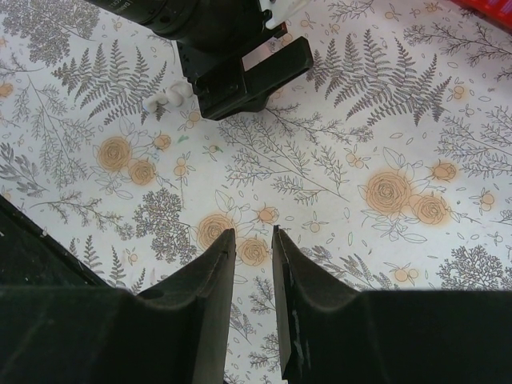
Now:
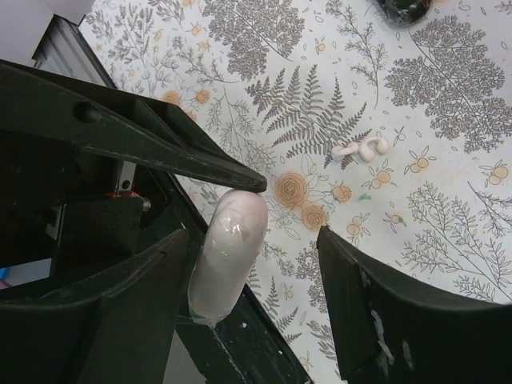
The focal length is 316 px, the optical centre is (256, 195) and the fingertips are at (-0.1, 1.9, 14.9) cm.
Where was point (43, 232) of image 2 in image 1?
out of view
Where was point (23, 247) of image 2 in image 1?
out of view
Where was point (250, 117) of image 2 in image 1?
[61, 97]
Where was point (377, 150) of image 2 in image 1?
[183, 94]
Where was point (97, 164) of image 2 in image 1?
out of view
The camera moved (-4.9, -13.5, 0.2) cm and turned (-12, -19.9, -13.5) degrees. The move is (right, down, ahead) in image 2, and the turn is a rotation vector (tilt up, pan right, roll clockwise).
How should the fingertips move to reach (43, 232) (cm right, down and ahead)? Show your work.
Match in image 1: out of view, so can't triangulate
Depth by eye ≈ 16.3 cm
Right of the camera = (x - centre x) · depth / focal length = (43 - 256) · 16.3 / 316 = -11.0 cm
Down from the camera = (y - centre y) · depth / focal length = (232 - 195) · 16.3 / 316 = 1.9 cm
Offset = (right, down, depth) - fingertips = (-11.0, 1.9, 16.3) - (-0.1, 1.9, 14.9) = (-10.9, 0.0, 1.4) cm
Between the fingers? no
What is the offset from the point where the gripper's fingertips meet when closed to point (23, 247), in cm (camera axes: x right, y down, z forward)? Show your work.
Match in image 1: out of view, so can't triangulate
Depth by eye ≈ 15.8 cm
Right of the camera ≈ -11.8 cm
Down from the camera ≈ 2.6 cm
Offset = (right, down, depth) - fingertips = (-11.8, 2.6, 15.8) - (-0.1, 1.9, 14.9) = (-11.7, 0.7, 0.9) cm
Between the fingers? no
